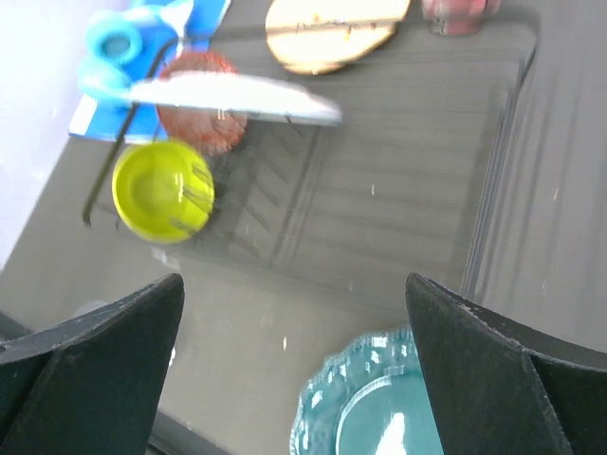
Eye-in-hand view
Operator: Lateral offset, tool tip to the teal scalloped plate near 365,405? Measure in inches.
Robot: Approximately 2.3 in right.
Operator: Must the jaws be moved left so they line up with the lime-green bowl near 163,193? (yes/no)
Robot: Yes
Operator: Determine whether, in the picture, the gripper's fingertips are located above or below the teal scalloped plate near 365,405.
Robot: The gripper's fingertips appear above the teal scalloped plate near 365,405 in the picture.
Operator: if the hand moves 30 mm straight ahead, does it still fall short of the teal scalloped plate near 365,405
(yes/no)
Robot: No
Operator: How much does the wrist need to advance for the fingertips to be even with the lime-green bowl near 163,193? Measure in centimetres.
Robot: 22.9 cm more.
